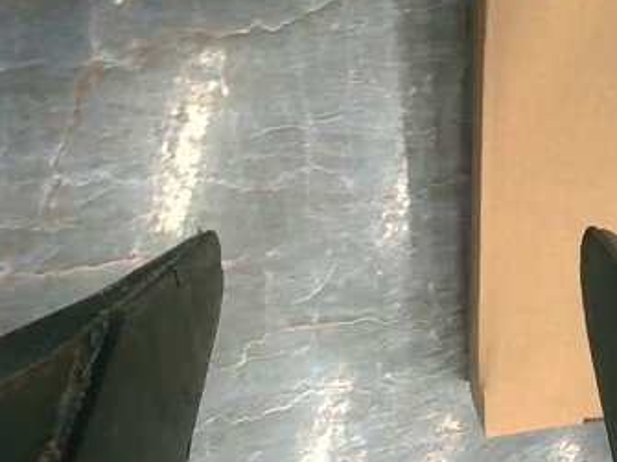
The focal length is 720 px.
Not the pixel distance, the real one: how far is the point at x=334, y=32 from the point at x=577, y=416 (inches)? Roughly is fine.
7
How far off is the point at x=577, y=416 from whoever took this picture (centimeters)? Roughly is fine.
28
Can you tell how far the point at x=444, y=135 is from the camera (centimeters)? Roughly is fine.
25
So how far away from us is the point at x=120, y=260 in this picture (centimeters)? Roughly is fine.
22
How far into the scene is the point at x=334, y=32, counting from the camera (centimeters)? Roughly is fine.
21
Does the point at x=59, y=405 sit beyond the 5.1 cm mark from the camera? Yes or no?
Yes
